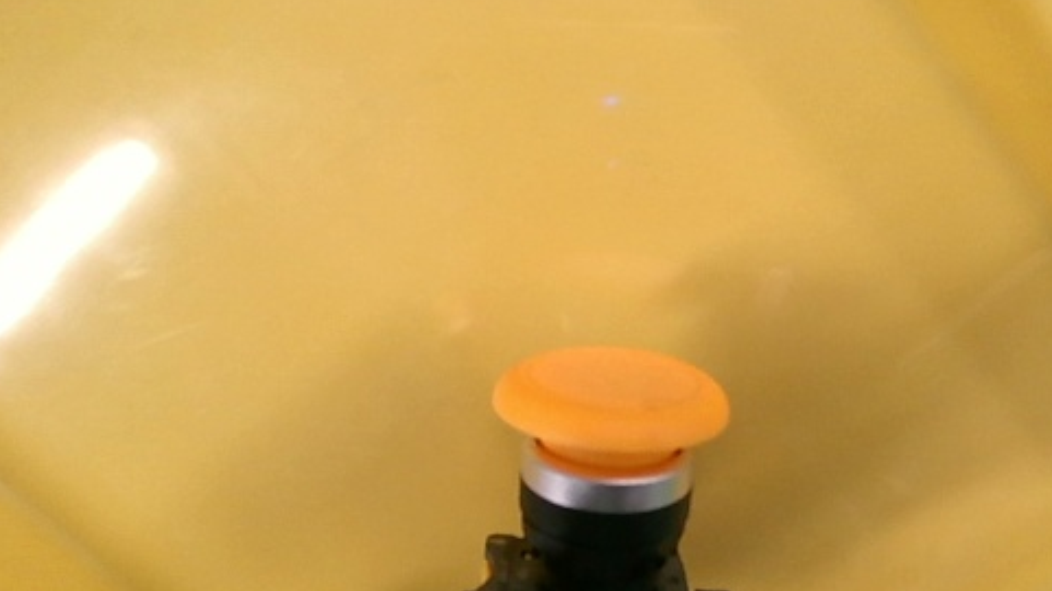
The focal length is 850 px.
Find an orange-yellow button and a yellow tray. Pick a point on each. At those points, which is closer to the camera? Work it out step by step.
Orange-yellow button: pixel (604, 406), depth ≈ 13.8 cm
Yellow tray: pixel (823, 114), depth ≈ 17.1 cm
Comparison: 13.8 < 17.1
Answer: orange-yellow button
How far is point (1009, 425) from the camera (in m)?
0.192
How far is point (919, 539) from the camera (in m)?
0.201
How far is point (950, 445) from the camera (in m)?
0.194
